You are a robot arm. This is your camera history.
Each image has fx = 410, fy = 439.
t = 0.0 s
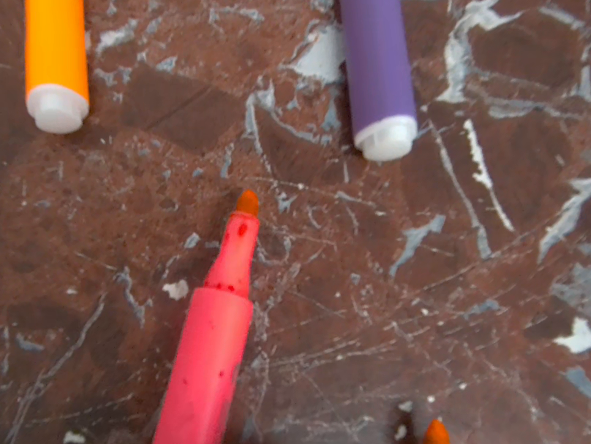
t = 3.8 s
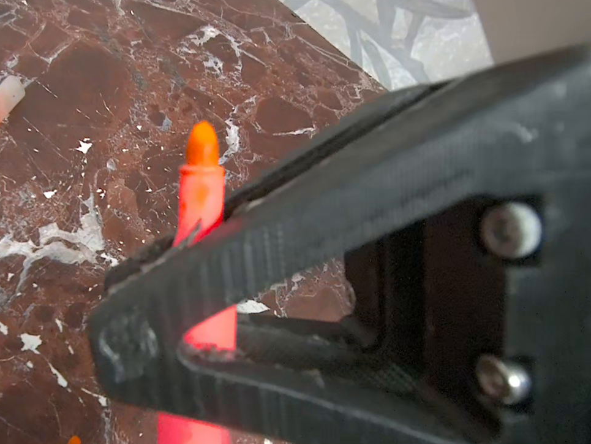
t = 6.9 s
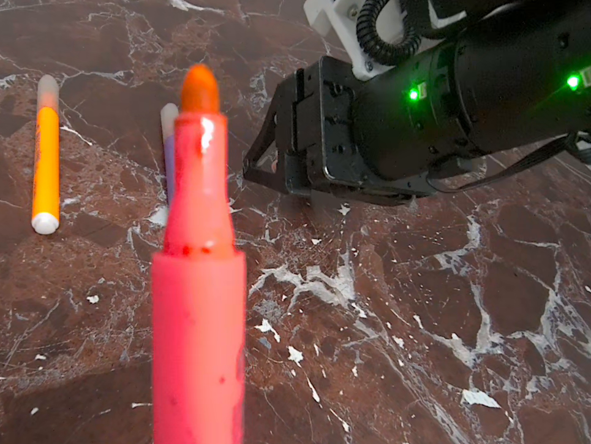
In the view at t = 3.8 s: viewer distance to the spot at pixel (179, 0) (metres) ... 0.466
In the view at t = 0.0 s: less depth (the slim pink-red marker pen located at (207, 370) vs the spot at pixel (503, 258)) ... slim pink-red marker pen located at (207, 370)
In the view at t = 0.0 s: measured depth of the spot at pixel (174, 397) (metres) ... 0.082
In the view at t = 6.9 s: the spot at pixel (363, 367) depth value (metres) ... 0.276
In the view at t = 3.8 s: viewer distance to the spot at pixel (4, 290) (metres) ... 0.189
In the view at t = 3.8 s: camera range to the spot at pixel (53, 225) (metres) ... 0.226
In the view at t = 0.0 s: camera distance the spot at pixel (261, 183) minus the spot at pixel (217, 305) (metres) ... 0.027
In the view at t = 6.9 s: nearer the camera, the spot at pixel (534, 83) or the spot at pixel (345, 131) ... spot at pixel (534, 83)
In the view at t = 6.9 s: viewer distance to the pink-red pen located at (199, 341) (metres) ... 0.059
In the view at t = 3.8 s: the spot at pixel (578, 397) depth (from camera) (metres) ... 0.069
